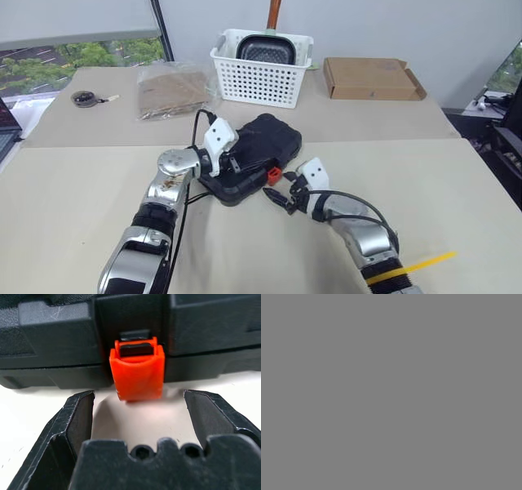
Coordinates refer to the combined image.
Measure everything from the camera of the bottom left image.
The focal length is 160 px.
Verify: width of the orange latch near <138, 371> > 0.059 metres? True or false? false
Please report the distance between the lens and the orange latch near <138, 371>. 0.085 metres
